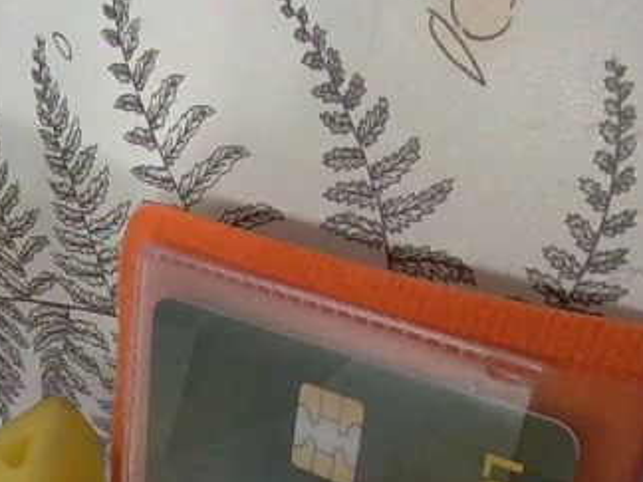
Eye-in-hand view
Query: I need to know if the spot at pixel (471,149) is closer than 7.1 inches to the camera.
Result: yes
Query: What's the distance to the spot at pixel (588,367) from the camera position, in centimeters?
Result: Approximately 7.9 centimeters.
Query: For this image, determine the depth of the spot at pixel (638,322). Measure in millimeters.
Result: The depth is 81 millimeters.
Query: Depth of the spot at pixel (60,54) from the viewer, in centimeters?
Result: 12.4 centimeters, roughly.
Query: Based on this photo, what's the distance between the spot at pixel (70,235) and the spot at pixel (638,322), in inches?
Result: Somewhere around 3.5 inches.
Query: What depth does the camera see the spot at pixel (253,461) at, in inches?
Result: It's 3.9 inches away.
